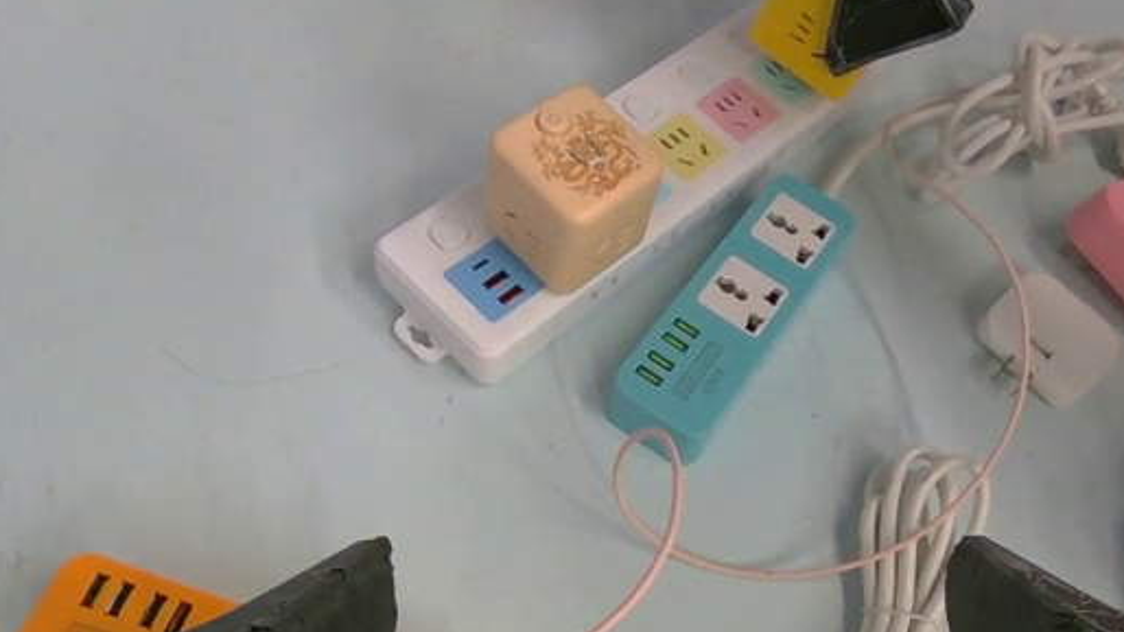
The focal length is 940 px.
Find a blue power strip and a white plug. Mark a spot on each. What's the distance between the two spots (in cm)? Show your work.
Blue power strip: at (687, 370), depth ~ 41.9 cm
White plug: at (1074, 337), depth ~ 48.8 cm
Difference across the image ~ 20.3 cm
Depth difference = 48.8 - 41.9 = 6.9 cm
Distance = sqrt(difference across the image**2 + depth difference**2) = sqrt(20.3**2 + 6.9**2) = 21.4 cm
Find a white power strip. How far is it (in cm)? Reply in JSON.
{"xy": [713, 106], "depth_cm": 48.8}
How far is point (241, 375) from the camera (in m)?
0.41
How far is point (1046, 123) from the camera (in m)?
0.51
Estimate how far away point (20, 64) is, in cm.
45.7
